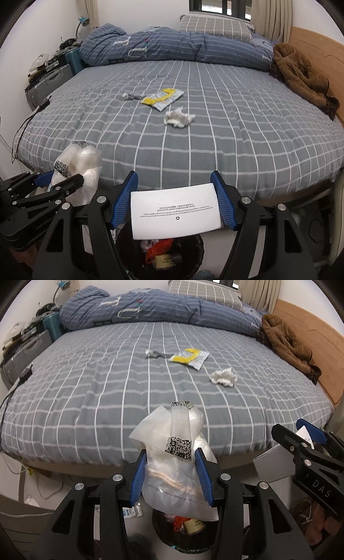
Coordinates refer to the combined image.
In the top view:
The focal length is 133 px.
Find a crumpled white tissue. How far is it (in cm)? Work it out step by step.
Position in the image: (178, 117)
Opposite edges: (165, 113), (193, 120)
Apparent size = √((193 - 165)² + (120 - 113)²) = 29 px
Physical size ≈ 6.2 cm
Depth = focal length · physical size / apparent size = 133 · 6.2 / 29 = 28.4 cm
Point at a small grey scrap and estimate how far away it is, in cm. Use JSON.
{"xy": [133, 96], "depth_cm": 39.5}
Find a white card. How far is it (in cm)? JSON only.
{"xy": [175, 212], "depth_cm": 8.4}
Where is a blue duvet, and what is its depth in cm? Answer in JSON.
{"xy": [172, 47], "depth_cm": 72.1}
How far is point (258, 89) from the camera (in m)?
0.472
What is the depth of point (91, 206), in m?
0.060
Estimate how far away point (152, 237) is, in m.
0.069
